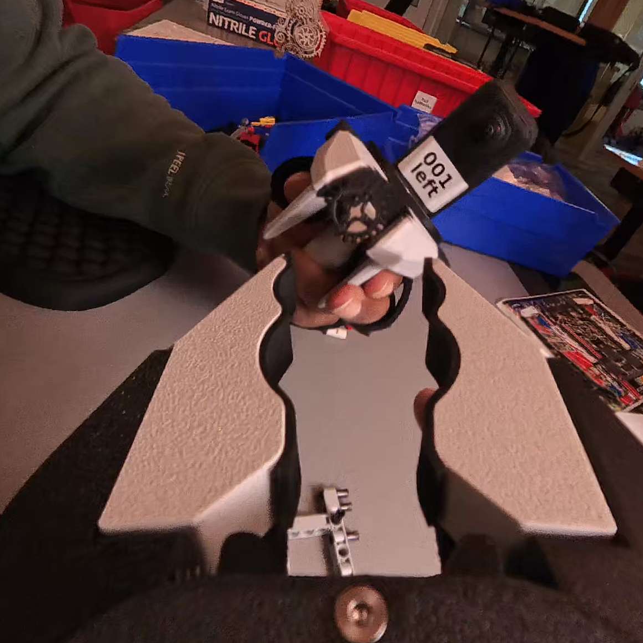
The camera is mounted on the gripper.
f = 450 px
depth from camera for the sticker sheet @ (592,345)

Close to 18.9 inches.

Is it the case that the surface at (92,298) lies farther from the camera than the red bin @ (384,56)?

Nope.

Answer this for the image: the surface at (190,131) closer to the camera than the surface at (340,199)?

Nope.

For this photo, is the surface at (381,371) or the surface at (299,270) closer to the camera?

Looks like the surface at (299,270).

Not the pixel distance, the real one: how far is the surface at (340,199) from the sticker sheet @ (592,345)?

It comes to 18.1 inches.

